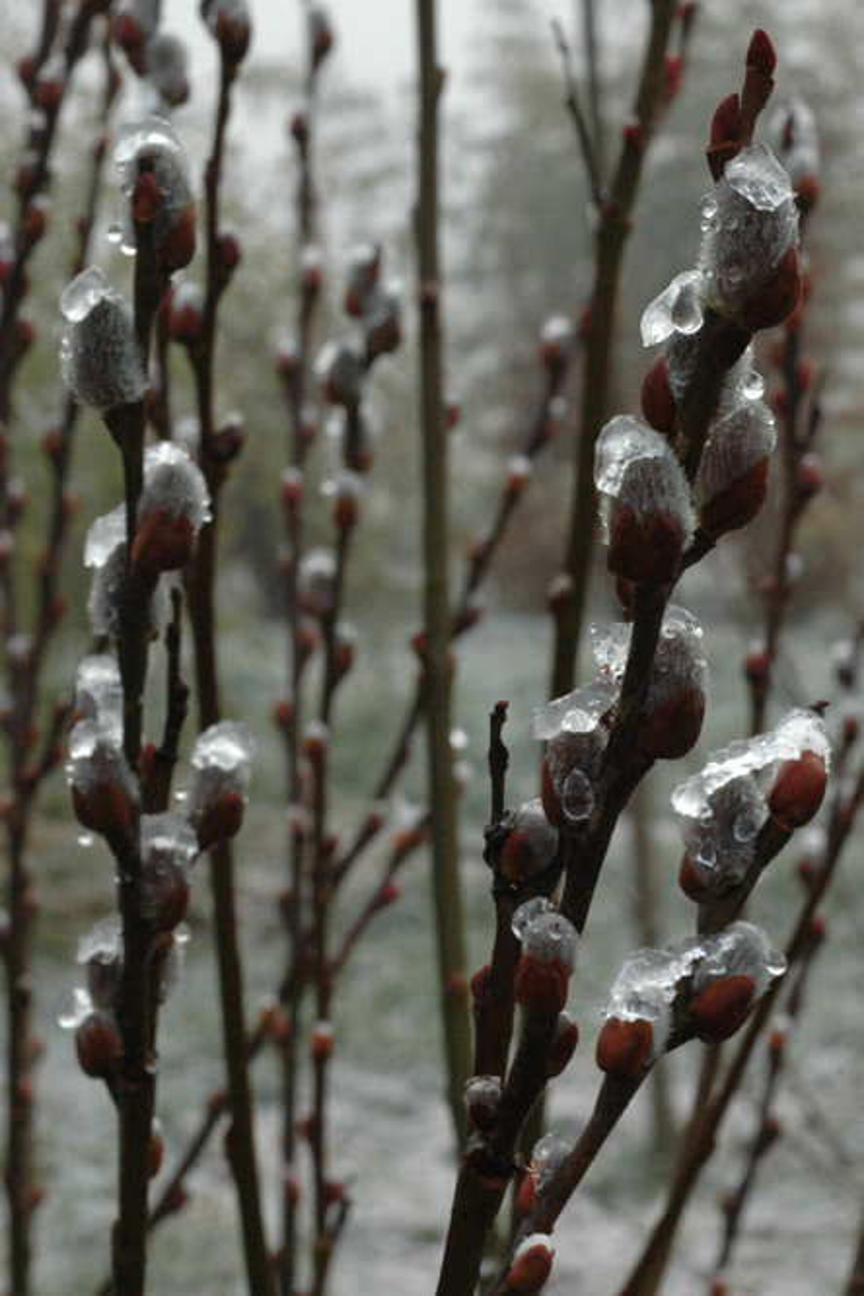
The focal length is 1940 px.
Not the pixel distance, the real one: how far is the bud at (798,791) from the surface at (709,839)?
About 1.0 centimetres.
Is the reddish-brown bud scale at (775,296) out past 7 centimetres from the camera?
yes
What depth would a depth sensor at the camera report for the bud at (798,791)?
That's 17.9 centimetres.
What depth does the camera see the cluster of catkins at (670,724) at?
17.6 centimetres or so.
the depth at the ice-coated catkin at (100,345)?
19.3 centimetres, roughly.
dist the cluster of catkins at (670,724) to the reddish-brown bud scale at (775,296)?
Straight line: 3.9 centimetres.
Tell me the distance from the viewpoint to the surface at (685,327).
17.3 centimetres.
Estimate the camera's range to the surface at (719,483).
The surface at (719,483) sits about 18.0 centimetres away.
